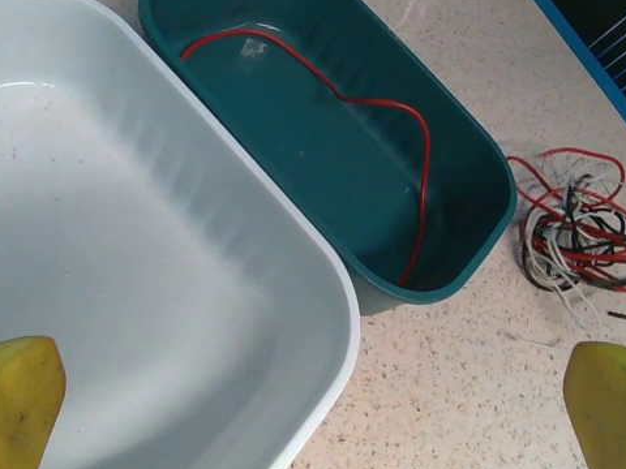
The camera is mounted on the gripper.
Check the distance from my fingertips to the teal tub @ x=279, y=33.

335 millimetres.

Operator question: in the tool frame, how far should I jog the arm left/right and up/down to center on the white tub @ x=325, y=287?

Right: 6 millimetres, then down: 80 millimetres.

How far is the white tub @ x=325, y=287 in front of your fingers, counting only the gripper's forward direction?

123 millimetres.

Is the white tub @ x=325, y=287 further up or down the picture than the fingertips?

Up.

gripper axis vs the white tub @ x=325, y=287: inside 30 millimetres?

No.

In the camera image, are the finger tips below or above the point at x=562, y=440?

Above.

